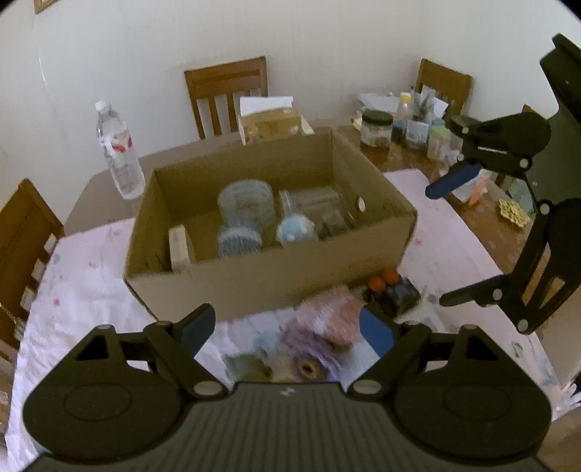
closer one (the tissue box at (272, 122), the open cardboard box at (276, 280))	open cardboard box
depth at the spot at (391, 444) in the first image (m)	0.037
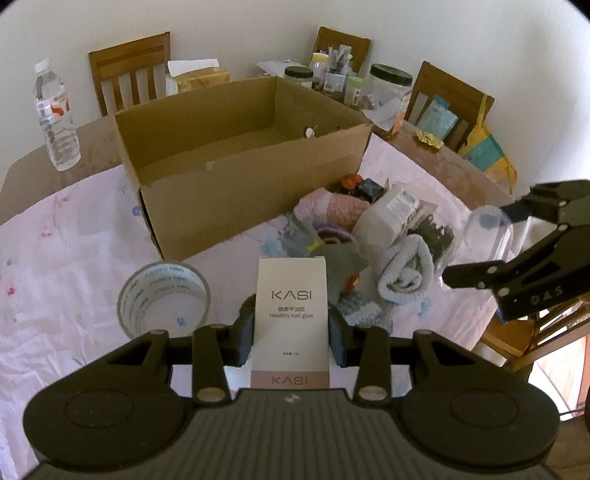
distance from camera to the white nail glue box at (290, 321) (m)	0.140
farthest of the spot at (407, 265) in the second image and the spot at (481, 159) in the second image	spot at (481, 159) in the second image
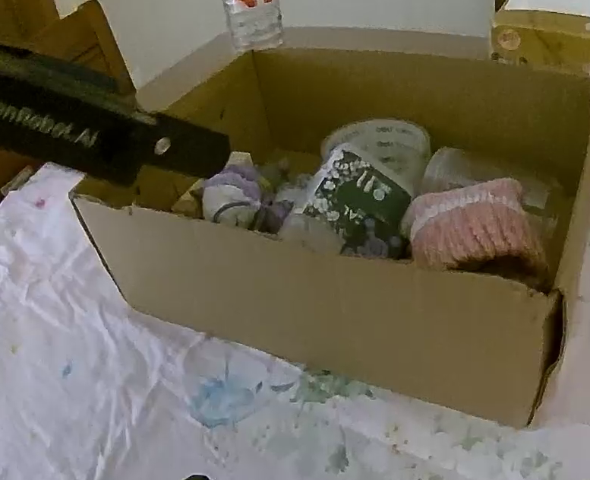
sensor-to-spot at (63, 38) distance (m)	0.730
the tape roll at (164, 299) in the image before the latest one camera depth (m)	0.246
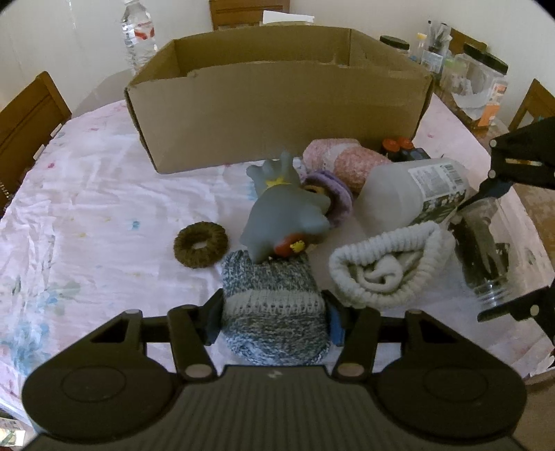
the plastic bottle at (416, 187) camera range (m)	0.151
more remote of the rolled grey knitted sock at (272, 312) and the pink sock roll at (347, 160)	pink sock roll
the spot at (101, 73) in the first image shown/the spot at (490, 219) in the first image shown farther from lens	spot at (101, 73) in the first image shown
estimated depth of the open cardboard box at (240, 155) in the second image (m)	0.227
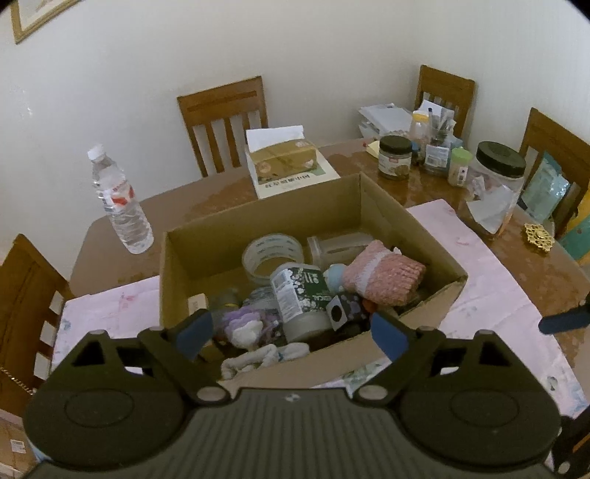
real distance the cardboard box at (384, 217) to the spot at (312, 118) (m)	1.103
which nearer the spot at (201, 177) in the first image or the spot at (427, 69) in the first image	spot at (201, 177) in the first image
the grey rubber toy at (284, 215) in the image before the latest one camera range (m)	0.145
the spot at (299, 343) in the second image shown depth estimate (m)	0.134
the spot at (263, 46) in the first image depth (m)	1.024
